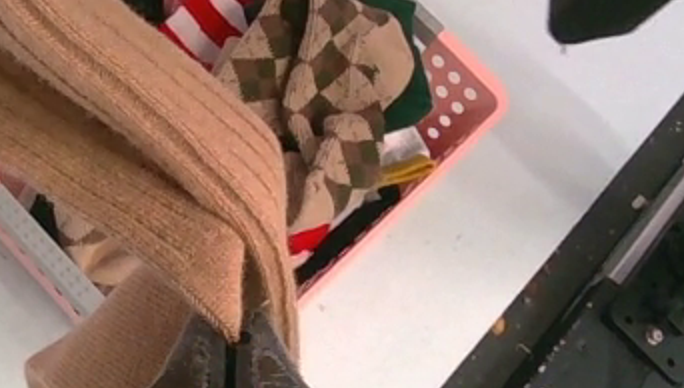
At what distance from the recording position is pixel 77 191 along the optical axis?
0.116 meters

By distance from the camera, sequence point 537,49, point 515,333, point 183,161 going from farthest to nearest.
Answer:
point 537,49
point 515,333
point 183,161

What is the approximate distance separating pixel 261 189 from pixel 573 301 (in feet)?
1.731

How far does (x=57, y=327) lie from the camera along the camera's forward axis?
0.462 m

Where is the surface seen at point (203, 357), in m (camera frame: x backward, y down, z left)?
(-0.116, 0.022, 0.019)

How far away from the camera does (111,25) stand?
0.372ft

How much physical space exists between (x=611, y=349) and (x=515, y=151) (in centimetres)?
15.7

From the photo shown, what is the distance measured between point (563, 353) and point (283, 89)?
0.881 feet

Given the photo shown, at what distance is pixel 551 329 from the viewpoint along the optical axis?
60.3 centimetres

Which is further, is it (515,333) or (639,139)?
(639,139)

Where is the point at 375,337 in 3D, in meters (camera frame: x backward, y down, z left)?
(-0.542, 0.090, -0.019)

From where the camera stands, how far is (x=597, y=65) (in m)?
0.738

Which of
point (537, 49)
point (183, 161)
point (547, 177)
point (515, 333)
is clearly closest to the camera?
point (183, 161)

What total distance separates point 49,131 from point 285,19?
1.198ft

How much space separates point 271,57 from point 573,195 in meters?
0.298

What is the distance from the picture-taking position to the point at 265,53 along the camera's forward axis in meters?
0.462

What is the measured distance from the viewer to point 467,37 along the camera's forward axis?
2.267 feet

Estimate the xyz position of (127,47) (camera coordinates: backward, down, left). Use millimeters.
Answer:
(-114, -20, 29)

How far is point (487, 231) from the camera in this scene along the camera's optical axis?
2.015 ft

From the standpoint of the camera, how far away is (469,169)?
63.3cm

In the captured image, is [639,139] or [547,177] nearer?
[547,177]

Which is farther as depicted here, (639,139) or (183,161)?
(639,139)

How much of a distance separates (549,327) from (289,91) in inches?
10.41
